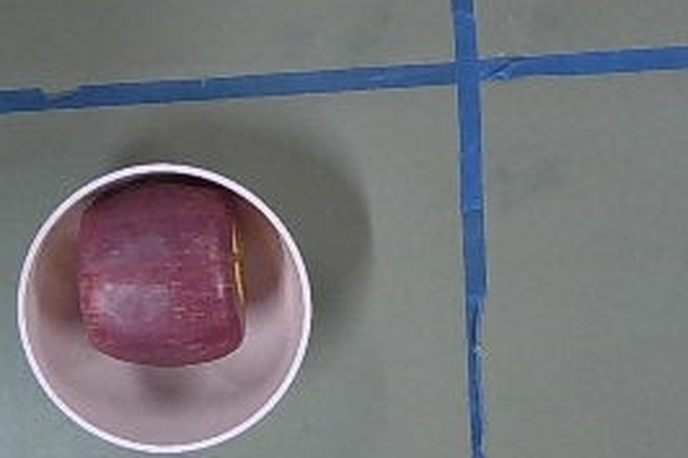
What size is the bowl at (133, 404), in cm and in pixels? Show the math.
Physical size: about 11.9 cm
Edges: (19, 307), (311, 307)
Size in pixels = 311 - 19 = 292 px
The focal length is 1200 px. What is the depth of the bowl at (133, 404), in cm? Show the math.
Distance from the camera = focal length * physical size / size in pixels = 1200 * 11.9 / 292 = 48.9 cm
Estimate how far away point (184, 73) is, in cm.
53.2
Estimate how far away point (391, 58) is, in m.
0.531
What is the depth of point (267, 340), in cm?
52.2
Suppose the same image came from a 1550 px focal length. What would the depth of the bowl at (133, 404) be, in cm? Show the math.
Distance from the camera = focal length * physical size / size in pixels = 1550 * 11.9 / 292 = 63.2 cm
